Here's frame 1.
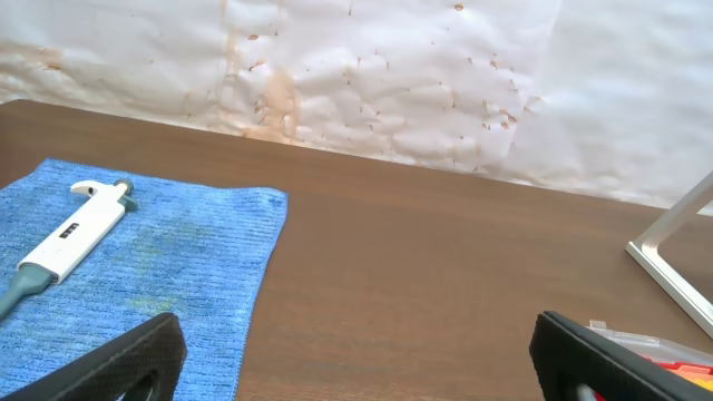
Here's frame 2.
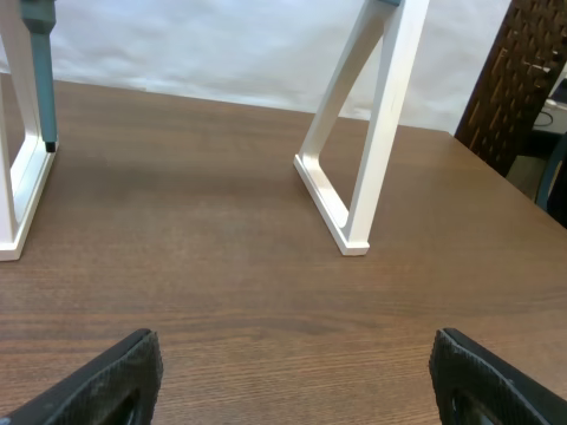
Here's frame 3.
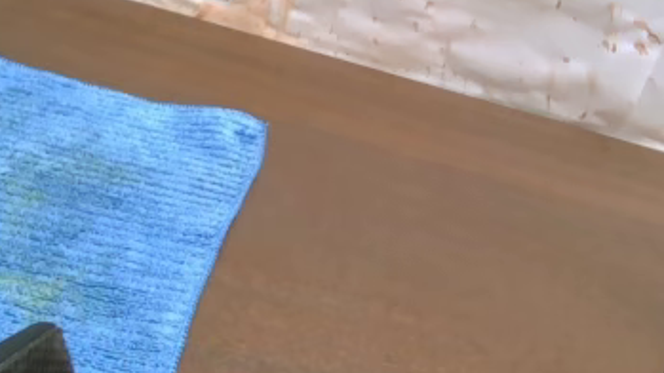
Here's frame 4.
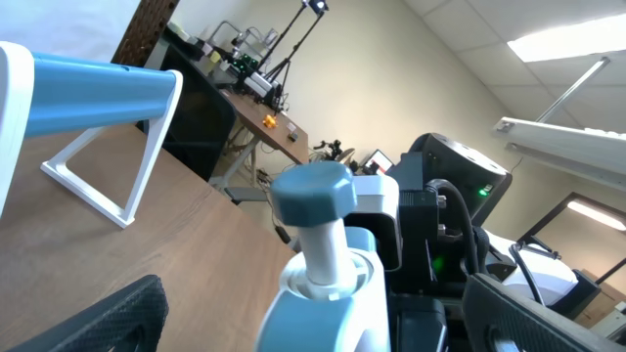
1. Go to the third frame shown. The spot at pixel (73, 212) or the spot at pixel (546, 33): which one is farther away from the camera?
spot at pixel (546, 33)
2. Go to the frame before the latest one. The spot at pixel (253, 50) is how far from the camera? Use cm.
57.2
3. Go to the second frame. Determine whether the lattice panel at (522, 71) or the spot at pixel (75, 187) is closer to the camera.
spot at pixel (75, 187)
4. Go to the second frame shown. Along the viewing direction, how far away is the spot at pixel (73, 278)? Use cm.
27.1
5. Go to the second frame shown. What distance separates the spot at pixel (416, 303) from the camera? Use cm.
32.7
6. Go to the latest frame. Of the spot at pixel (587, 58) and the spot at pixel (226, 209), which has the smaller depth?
spot at pixel (226, 209)
